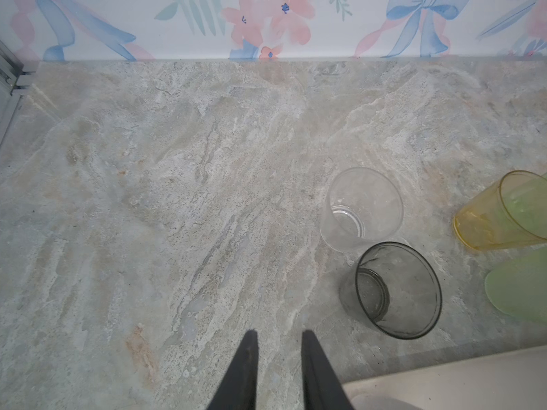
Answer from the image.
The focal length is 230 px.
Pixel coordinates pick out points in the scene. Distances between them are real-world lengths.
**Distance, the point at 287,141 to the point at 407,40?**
32.0 centimetres.

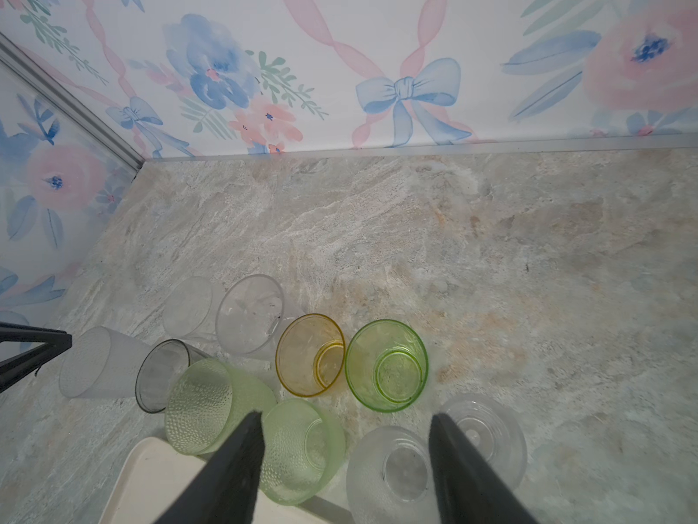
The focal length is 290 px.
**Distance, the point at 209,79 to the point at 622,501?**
68.6 centimetres.

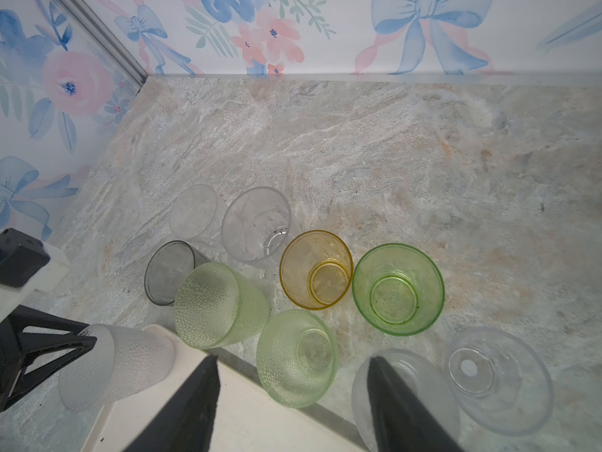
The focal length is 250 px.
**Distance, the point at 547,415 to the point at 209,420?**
22.2 centimetres.

